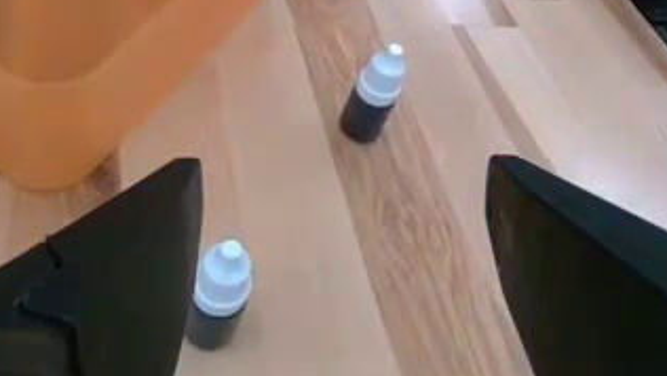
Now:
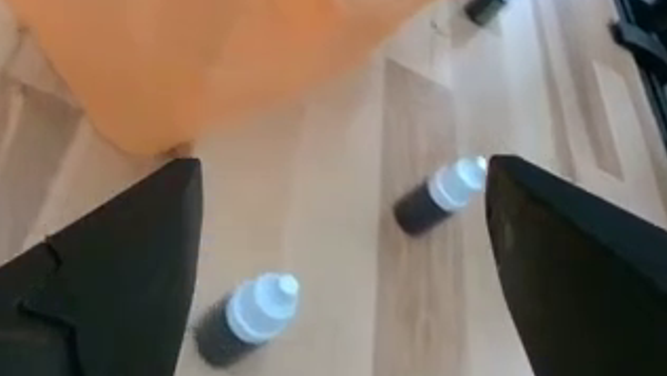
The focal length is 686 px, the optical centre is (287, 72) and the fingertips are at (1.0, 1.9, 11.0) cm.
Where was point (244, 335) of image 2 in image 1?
[214, 311]
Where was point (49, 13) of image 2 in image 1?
out of view
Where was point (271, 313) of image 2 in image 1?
[228, 282]
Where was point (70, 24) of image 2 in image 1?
out of view
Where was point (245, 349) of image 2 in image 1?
[229, 322]
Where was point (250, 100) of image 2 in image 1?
[152, 88]
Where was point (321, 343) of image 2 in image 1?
[309, 280]
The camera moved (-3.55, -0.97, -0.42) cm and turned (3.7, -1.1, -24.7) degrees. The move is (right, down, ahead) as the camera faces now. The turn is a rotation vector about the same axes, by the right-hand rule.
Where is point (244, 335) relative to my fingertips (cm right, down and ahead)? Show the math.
Same point in image 1: (214, 311)
Lens distortion: small
Corrected for the turn = (214, 311) rotated by (-3.7, 1.1, 24.7) degrees = (121, 308)
Disparity in x = 121 − 244 = -123 px
Pixels from centre = 121 − 287 = -166 px
Depth = (focal length × move right − pixels from centre × move ahead) ÷ disparity = (686 × (-3.55) − (-166) × (-0.42)) ÷ (-123) = (-2435.3 − 69.72) ÷ (-123) = -2505.02 ÷ (-123) = 20.4 cm
Right of the camera = (x − centre x) × depth ÷ focal length = (244 − 287) × 20.4 ÷ 686 = -1.3 cm
Down from the camera = (y − centre y) × depth ÷ focal length = (335 − 72) × 20.4 ÷ 686 = 7.8 cm
Offset = (right, down, depth) − fingertips = (-1.3, 7.8, 20.4) − (1.0, 1.9, 11.0) = (-2.3, 5.9, 9.4) cm
Between the fingers? no
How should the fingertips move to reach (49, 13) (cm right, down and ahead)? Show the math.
Same point in image 1: out of view, so can't triangulate
Depth by eye ≈ 25.1 cm
Right of the camera = (x − centre x) × depth ÷ focal length = (49 − 287) × 25.1 ÷ 686 = -8.7 cm
Down from the camera = (y − centre y) × depth ÷ focal length = (13 − 72) × 25.1 ÷ 686 = -2.2 cm
Offset = (right, down, depth) − fingertips = (-8.7, -2.2, 25.1) − (1.0, 1.9, 11.0) = (-9.7, -4.1, 14.1) cm
Between the fingers? no
